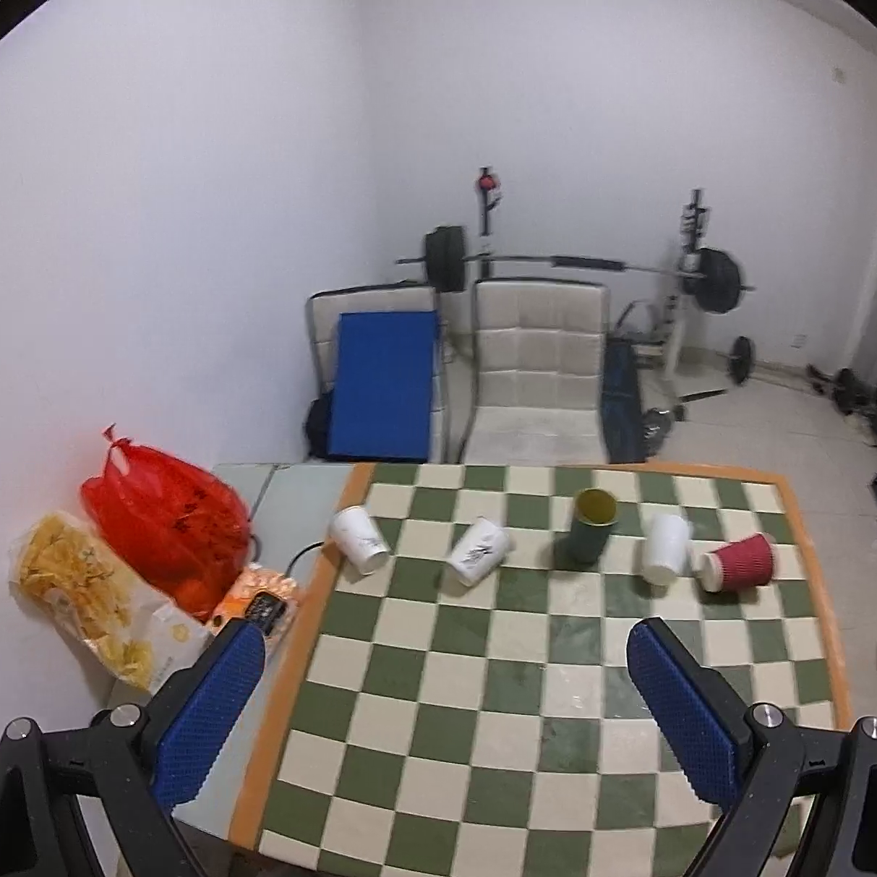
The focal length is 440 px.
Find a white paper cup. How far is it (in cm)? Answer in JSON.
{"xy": [353, 530], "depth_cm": 64.3}
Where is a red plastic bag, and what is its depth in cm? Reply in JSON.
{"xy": [177, 523], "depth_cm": 55.6}
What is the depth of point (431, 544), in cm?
68.9
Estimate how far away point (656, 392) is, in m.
2.13
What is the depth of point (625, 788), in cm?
41.3
